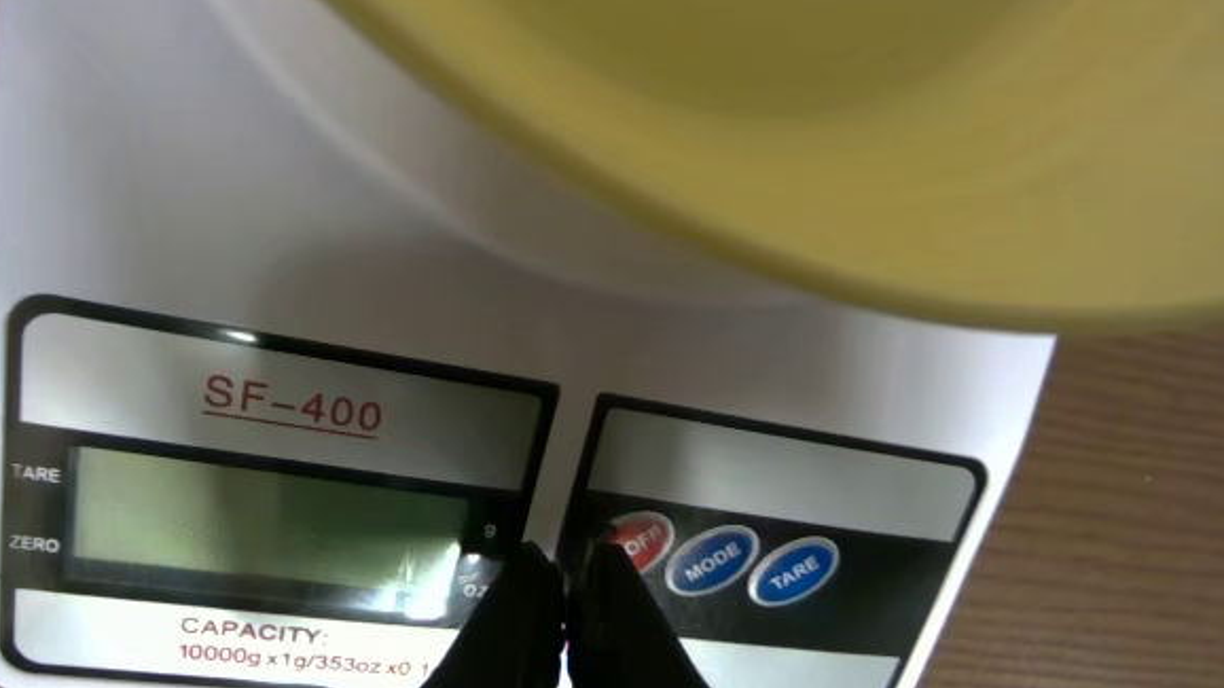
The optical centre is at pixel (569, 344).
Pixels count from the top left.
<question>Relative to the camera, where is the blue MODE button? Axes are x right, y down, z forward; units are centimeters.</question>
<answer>[2.2, 3.4, 10.6]</answer>
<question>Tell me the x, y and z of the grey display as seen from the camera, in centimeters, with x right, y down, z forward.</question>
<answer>[-4.1, 2.4, 9.3]</answer>
